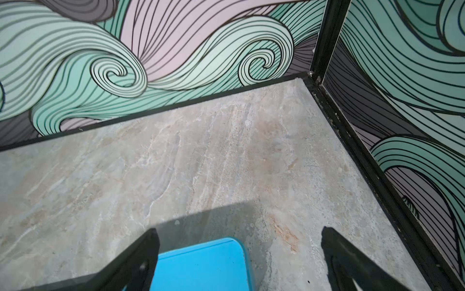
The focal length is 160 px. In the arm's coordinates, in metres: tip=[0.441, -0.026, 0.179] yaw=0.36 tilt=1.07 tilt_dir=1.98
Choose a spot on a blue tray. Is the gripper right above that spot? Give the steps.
Blue tray: at (207, 266)
Going straight down, the gripper lands at: (249, 253)
Offset right in the image ≈ -0.061 m
Offset up in the image ≈ -0.014 m
Image right, in the arm's axes = (cos(yaw), sin(yaw)) = (cos(0.36), sin(0.36)) = (0.936, 0.352)
Image up, in the arm's axes = (-sin(yaw), cos(yaw)) = (-0.352, 0.936)
Move = offset right × image right + offset up × image up = -0.061 × (0.936, 0.352) + (-0.014) × (-0.352, 0.936) = (-0.052, -0.035) m
Target = tip + move = (0.441, -0.026) + (-0.052, -0.035) = (0.389, -0.061) m
Length of the move = √((-0.052)² + (-0.035)²) = 0.063 m
Lined up (within 0.02 m)? 0.063 ≥ 0.02, so no
